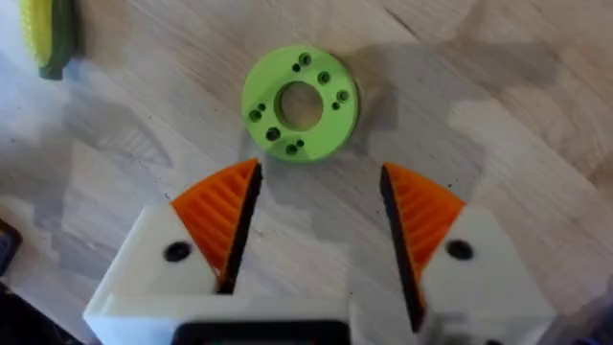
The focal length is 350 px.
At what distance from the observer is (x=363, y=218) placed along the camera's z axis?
0.298 m

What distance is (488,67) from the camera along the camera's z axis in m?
0.258

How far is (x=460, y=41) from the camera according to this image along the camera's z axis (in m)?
0.256

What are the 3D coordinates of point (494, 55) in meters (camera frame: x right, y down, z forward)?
(0.134, -0.082, 0.256)

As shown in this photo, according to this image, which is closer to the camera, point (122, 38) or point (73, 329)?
point (122, 38)

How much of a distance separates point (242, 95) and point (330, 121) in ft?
0.257

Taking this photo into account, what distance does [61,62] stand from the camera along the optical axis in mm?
283

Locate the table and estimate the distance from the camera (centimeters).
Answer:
[498, 86], 26.0 centimeters

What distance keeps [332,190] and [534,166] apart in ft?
0.516

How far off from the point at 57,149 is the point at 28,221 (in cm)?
8.8

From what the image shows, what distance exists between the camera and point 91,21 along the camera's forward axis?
28.9 centimetres

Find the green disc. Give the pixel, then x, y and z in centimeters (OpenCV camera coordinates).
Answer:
(300, 103), at (-0.8, -5.0, 27.8)

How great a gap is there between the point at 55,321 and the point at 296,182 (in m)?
0.309

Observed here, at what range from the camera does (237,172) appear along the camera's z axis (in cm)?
18.8

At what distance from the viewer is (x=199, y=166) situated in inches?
12.06

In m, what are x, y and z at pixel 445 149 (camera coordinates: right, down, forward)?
(0.106, -0.014, 0.276)

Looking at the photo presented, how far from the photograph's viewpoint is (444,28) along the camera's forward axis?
0.839 feet

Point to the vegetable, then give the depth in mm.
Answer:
(46,35), 267 mm

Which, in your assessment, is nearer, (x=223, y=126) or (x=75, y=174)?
(x=223, y=126)

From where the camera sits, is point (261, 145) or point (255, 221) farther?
point (255, 221)
